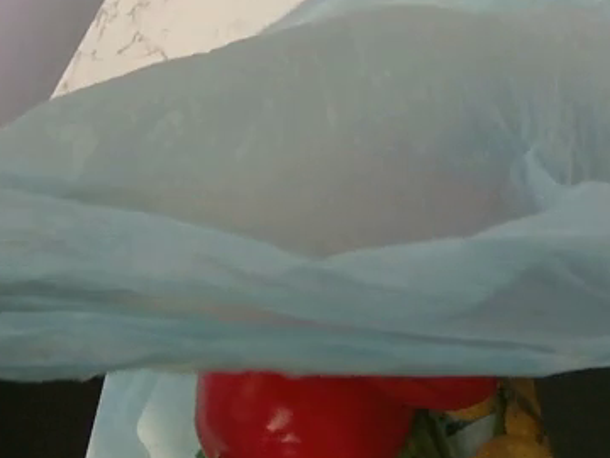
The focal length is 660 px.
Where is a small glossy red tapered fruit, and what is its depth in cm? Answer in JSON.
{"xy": [302, 443], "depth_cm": 21.7}
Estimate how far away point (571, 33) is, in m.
0.24
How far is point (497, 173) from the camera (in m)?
0.21
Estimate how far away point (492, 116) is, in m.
0.22
